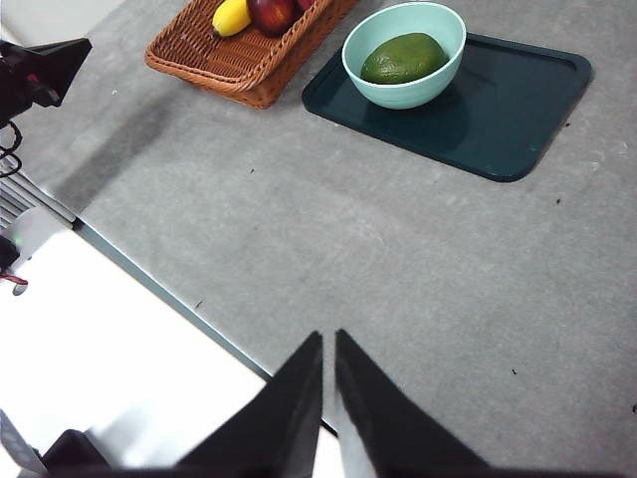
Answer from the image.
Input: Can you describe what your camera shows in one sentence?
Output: A green avocado sits in a light teal bowl on a dark tray, with a brown basket of fruit nearby on a grey surface and dark gripper fingers at the bottom edge.
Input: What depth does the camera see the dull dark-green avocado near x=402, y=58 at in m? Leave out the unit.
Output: 0.432
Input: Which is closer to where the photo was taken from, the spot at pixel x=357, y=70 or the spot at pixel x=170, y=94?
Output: spot at pixel x=357, y=70
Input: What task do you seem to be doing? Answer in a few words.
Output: Moving fruit between containers.
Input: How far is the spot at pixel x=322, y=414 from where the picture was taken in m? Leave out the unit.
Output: 0.339
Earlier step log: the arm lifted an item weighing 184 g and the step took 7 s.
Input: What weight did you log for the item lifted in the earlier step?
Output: The item lifted in the earlier step weighed 184 g.
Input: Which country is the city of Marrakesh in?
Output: Marrakesh is in Morocco.
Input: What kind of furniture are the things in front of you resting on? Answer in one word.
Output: Table
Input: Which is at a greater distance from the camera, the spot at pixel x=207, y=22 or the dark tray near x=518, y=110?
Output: spot at pixel x=207, y=22
